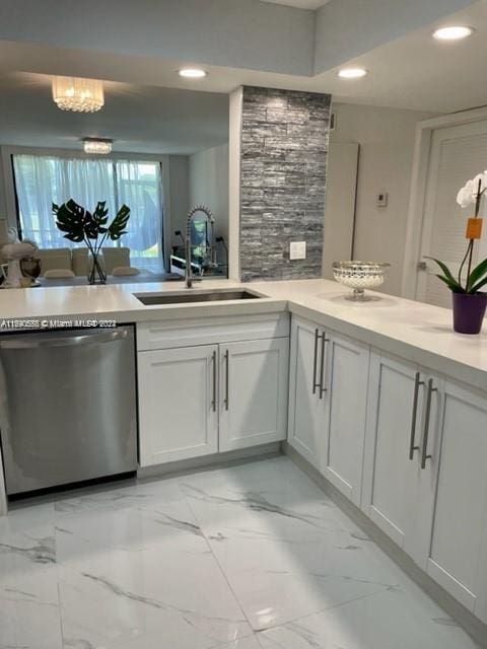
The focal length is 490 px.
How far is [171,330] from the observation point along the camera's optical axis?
2.19 m

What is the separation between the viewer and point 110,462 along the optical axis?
7.31 feet

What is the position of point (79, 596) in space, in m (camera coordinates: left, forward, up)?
(0.55, 1.63, -0.92)

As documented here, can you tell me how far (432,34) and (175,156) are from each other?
7830 millimetres

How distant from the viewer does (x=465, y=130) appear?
3.26 m

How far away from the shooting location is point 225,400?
2361 mm

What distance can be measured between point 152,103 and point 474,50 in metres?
3.39

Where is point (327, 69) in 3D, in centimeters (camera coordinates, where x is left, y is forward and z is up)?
(-40, 234, 123)

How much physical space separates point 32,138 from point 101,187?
165 centimetres

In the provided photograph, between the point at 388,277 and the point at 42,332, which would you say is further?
the point at 388,277

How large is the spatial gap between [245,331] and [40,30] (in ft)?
5.01

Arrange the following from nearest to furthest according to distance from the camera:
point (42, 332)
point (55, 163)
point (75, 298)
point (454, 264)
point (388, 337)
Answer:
point (388, 337) < point (42, 332) < point (75, 298) < point (454, 264) < point (55, 163)

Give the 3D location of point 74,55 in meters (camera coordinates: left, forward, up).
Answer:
(0.74, 2.12, 1.17)

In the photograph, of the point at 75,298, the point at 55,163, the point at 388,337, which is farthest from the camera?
the point at 55,163

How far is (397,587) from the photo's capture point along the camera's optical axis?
5.56 feet

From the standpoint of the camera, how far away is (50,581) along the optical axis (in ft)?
5.57

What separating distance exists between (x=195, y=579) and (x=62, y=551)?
0.54 metres

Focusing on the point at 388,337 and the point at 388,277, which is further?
the point at 388,277

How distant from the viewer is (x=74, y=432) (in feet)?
6.98

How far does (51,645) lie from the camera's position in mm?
1437

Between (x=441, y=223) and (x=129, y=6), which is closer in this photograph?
(x=129, y=6)

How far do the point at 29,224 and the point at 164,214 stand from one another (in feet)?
7.81

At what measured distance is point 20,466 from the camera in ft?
6.82
